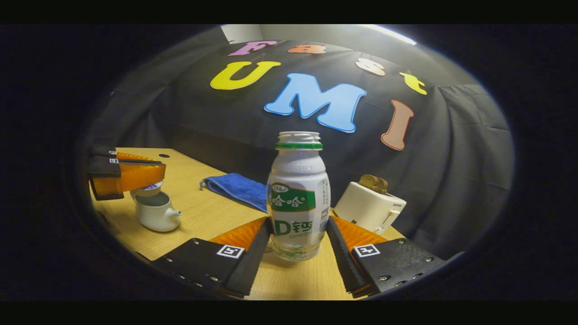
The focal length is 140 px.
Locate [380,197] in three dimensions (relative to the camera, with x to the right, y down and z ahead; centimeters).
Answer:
(23.8, 7.2, 28.8)

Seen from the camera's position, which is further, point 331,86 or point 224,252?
point 331,86

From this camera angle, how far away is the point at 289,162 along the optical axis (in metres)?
0.109

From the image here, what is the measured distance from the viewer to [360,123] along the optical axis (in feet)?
1.454

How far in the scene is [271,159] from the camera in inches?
20.70

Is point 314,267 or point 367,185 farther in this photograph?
point 367,185

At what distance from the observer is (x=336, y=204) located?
1.724 feet

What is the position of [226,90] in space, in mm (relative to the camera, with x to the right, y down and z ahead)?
(-313, -467, 493)

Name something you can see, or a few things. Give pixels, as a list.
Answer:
- open teapot (156, 212)
- open-necked water bottle (298, 203)
- teapot lid (148, 188)

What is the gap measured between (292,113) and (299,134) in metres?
0.432

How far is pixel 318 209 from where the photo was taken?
4.46 inches

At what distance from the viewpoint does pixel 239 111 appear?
0.510 m

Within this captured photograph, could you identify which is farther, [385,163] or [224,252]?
[385,163]

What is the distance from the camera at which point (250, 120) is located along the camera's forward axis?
0.509m

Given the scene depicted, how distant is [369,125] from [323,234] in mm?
510

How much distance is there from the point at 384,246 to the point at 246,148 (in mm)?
561

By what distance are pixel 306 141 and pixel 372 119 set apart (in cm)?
50.7

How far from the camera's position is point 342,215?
0.441 metres
